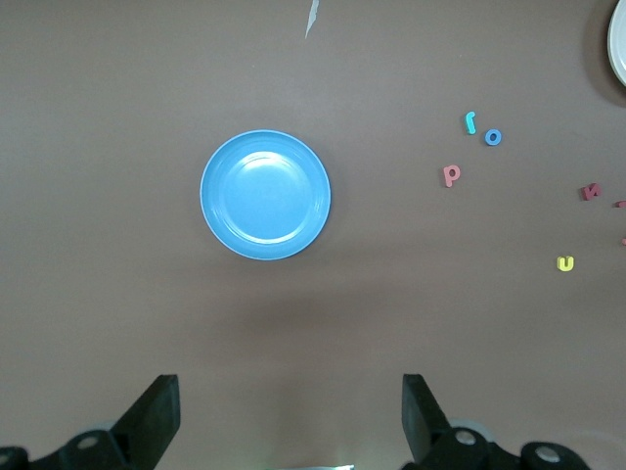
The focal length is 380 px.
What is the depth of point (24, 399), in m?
0.660
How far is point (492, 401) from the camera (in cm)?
67.9
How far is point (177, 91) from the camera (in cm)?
56.7
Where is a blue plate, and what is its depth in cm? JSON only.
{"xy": [264, 185], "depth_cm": 59.2}
